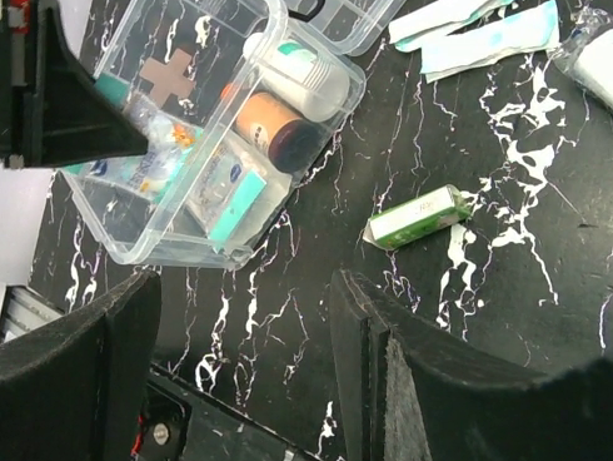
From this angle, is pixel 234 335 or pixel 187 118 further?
pixel 187 118

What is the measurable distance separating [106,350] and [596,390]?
0.08 metres

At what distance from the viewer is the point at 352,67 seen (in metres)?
0.38

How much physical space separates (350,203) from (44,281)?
0.47 m

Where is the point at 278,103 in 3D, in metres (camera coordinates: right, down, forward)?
(-0.023, -0.103, 0.397)

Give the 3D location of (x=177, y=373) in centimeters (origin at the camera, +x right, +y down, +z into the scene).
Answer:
(-12.6, 13.9, 47.1)

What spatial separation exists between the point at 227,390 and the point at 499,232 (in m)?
0.26

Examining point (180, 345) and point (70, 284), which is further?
point (70, 284)

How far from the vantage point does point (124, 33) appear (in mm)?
388

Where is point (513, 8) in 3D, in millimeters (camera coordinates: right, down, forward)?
(137, -148, 333)

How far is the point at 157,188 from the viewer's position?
35.1 cm

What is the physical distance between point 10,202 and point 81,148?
449 mm

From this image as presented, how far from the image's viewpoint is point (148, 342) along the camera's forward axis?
129 mm

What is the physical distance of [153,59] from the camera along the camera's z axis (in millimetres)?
417

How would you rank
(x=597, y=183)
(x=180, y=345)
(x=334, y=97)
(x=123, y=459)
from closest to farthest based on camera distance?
(x=123, y=459) < (x=597, y=183) < (x=334, y=97) < (x=180, y=345)

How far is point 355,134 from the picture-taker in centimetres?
39.1

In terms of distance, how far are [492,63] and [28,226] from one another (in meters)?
0.65

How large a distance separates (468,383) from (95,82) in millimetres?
314

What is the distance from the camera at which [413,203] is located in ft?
1.05

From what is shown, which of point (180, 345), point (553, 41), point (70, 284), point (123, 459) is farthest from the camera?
point (70, 284)

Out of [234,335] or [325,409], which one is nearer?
[325,409]

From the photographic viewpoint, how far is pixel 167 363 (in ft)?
1.58

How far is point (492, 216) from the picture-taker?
1.066 feet
